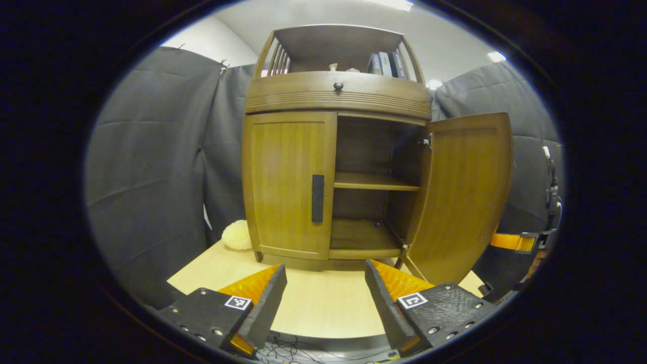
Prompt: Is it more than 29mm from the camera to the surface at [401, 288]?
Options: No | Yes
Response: Yes

